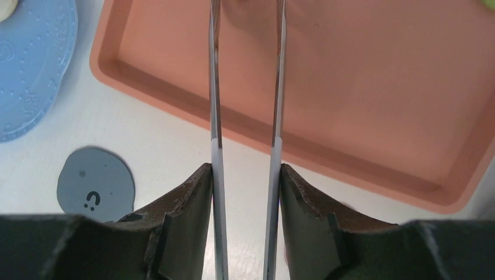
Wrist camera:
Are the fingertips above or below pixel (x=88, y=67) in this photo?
Below.
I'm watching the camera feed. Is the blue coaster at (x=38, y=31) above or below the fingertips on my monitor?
Above.
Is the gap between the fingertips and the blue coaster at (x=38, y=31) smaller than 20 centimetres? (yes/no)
No.
